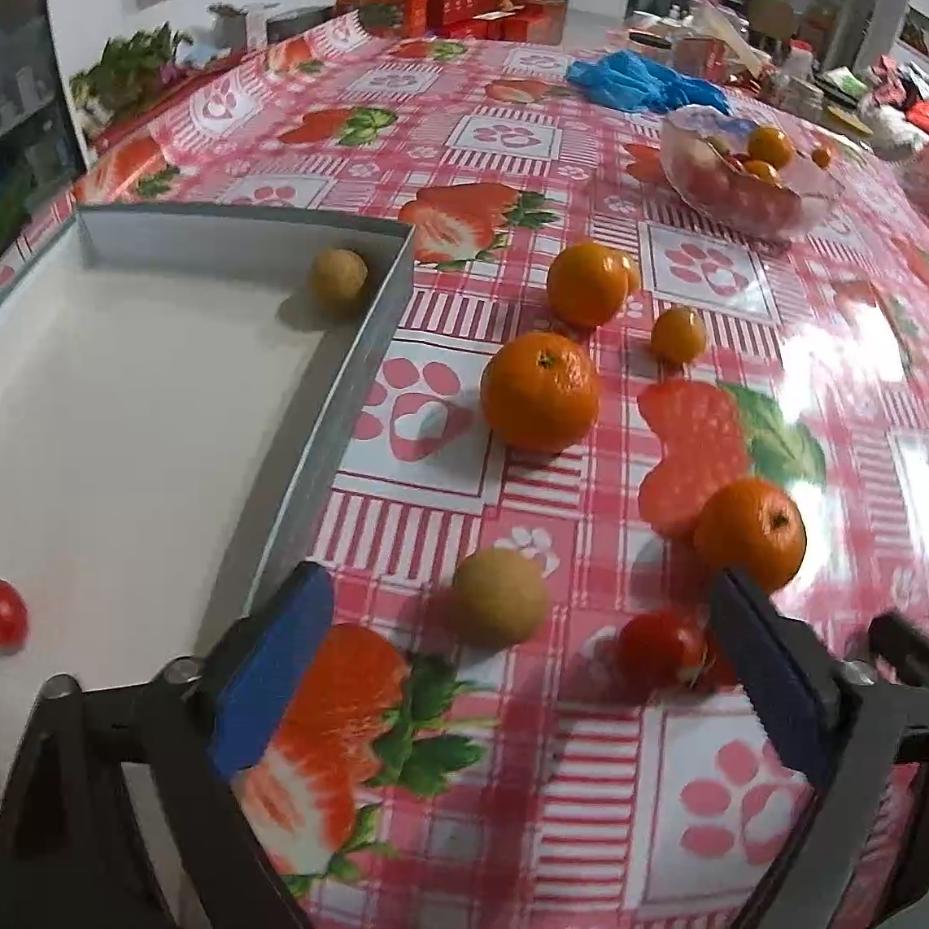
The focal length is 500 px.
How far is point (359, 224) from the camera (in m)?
0.180
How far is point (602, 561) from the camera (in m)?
0.149
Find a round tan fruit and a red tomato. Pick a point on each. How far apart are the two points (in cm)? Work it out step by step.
Round tan fruit: pixel (499, 589), depth ≈ 12.0 cm
Red tomato: pixel (661, 647), depth ≈ 11.8 cm
Difference across the image ≈ 4.5 cm
Depth difference = 12.0 − 11.8 = 0.2 cm
Straight-line distance = √(difference across the image² + depth difference²) = √(4.5² + 0.2²) = 4.5 cm
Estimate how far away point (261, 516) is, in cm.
14.0
